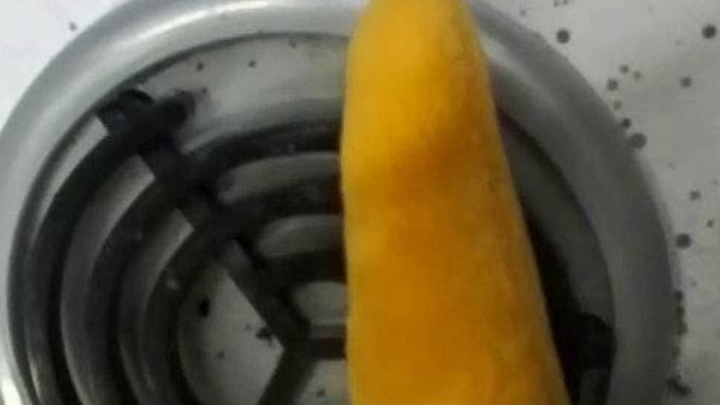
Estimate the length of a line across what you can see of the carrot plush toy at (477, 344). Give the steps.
Actual span ≈ 3.4 cm
Endpoints: (346, 345), (556, 344)
Span in pixels = sqrt((556 - 346)^2 + (345 - 344)^2) = 210 px
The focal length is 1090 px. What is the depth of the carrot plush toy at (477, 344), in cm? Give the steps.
Distance = focal length * actual span / span in pixels = 1090 * 3.4 / 210 = 17.6 cm
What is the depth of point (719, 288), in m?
0.200
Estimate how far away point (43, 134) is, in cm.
20.3
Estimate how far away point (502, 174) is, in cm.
16.8
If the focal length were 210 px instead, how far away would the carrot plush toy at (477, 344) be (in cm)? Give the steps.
Distance = focal length * actual span / span in pixels = 210 * 3.4 / 210 = 3.4 cm
